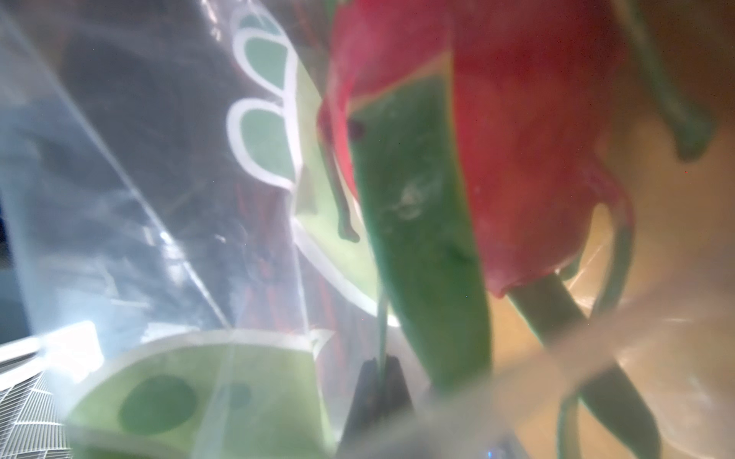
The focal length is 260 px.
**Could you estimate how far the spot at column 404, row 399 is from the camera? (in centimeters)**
7.5

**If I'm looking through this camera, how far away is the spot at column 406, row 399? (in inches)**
3.0

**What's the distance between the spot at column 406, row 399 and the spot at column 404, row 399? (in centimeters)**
0.1

